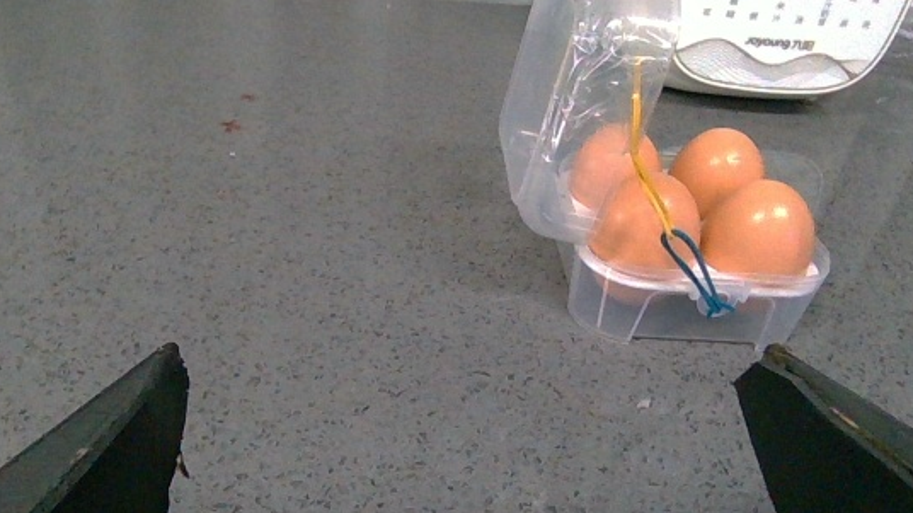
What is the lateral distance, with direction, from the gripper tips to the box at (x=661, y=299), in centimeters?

right by 9.0 cm

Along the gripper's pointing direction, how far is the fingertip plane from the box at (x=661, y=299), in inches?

approximately 5.2 in

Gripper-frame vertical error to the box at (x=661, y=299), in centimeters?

down by 8.4 cm

